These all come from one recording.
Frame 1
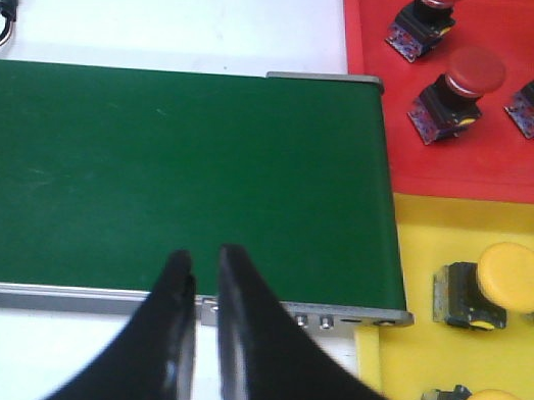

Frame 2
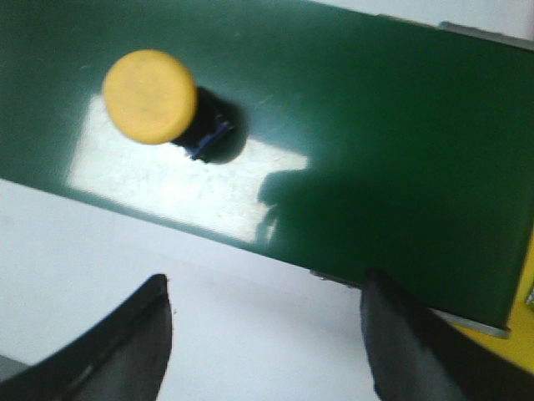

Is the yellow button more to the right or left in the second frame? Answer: Left.
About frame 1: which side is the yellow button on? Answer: Right.
